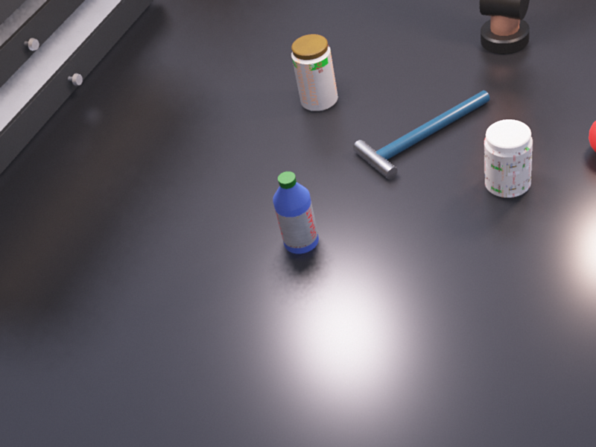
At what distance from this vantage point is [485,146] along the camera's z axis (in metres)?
1.532

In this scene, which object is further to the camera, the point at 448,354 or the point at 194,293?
the point at 194,293

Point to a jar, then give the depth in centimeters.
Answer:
[508, 159], 150.6 centimeters

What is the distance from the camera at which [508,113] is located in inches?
68.60

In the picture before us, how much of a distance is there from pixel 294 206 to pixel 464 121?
0.464 meters

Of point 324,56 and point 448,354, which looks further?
point 324,56

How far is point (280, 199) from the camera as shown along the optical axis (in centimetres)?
149.1

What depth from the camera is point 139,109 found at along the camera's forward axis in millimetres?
1959

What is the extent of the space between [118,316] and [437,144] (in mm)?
698

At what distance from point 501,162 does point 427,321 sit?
1.053 feet

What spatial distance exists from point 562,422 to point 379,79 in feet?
2.966

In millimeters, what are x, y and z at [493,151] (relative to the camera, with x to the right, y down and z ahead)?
(342, -126, 1515)

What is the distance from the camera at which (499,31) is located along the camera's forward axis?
6.123 feet

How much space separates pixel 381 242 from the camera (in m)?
1.552

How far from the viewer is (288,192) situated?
148.1cm

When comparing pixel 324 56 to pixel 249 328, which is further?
pixel 324 56

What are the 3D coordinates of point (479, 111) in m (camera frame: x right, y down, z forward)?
(0.369, -0.228, 1.762)

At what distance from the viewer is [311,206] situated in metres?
1.517
